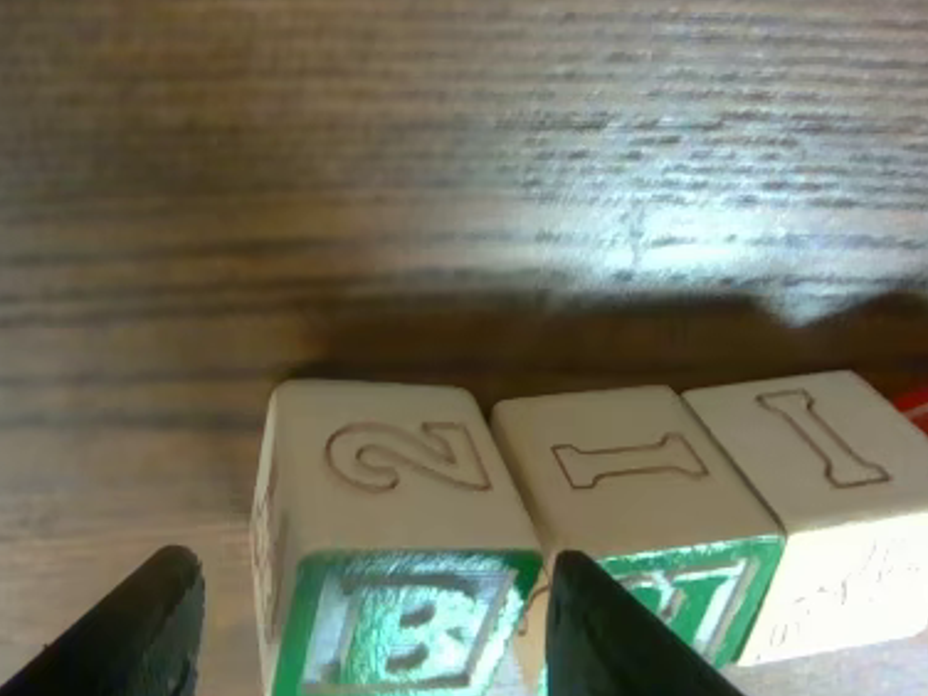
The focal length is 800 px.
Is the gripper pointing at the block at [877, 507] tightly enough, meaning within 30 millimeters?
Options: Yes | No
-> No
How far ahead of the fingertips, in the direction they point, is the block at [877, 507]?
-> 0.012 meters
